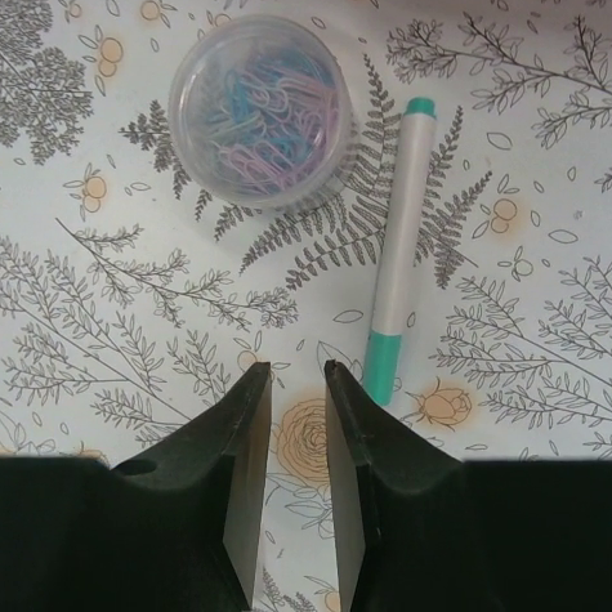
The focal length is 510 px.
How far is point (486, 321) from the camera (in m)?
0.206
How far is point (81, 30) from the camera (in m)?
0.223
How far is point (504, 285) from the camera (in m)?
0.203
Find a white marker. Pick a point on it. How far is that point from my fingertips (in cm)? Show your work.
Where the fingertips would meet: pixel (297, 373), depth ≈ 14.9 cm
White marker: pixel (418, 134), depth ≈ 19.7 cm
Ahead = object depth − fingertip depth = 19.7 − 14.9 = 4.8 cm
Right of the fingertips ≈ 4.7 cm
Down from the fingertips ≈ -8.7 cm
Straight-line distance = √(ahead² + right² + down²) = √(4.8² + 4.7² + (-8.7)²) = 11.0 cm
